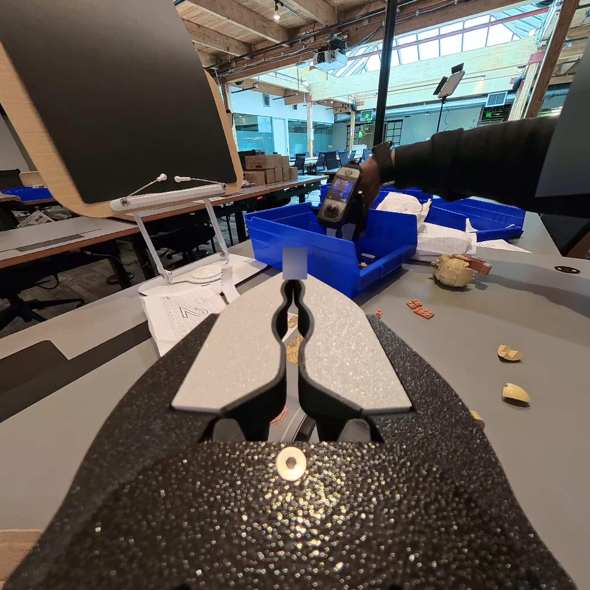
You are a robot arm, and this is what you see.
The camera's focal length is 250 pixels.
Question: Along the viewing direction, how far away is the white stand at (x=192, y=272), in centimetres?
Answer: 51.3 centimetres

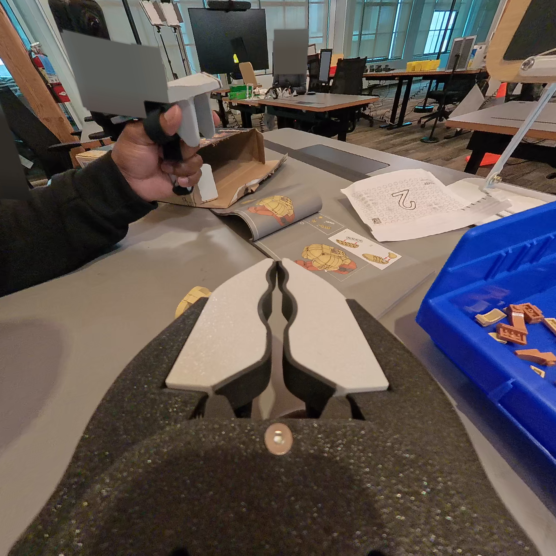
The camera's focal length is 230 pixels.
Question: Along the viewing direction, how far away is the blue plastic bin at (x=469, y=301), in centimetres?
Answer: 18.3 centimetres

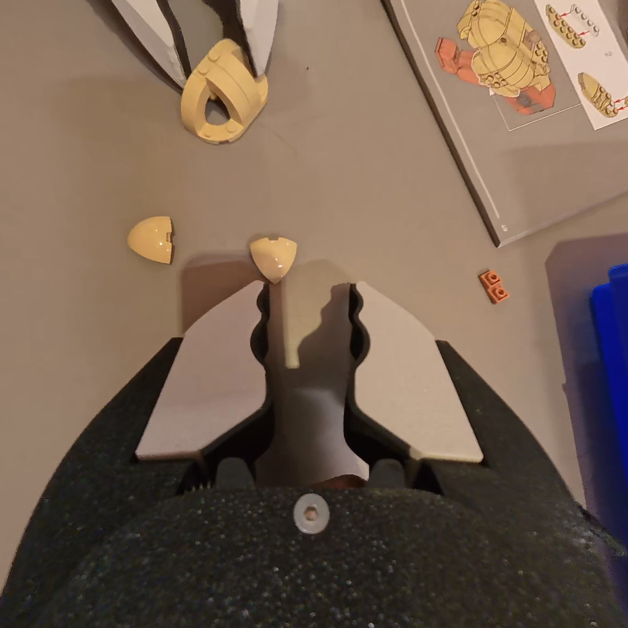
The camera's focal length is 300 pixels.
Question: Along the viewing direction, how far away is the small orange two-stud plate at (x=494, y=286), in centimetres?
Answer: 15.7 centimetres

